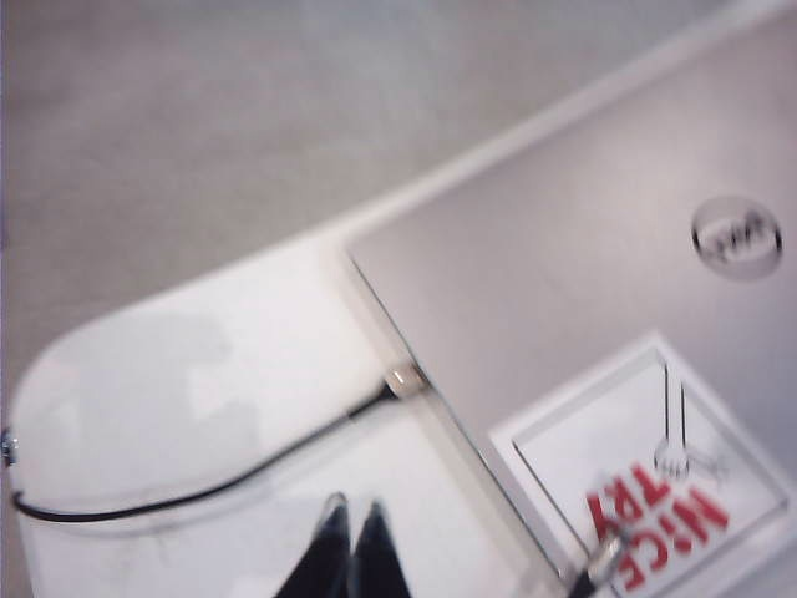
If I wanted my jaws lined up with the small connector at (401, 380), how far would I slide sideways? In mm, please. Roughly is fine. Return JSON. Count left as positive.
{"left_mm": -4}
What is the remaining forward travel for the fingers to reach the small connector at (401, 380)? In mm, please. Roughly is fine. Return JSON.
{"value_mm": 155}
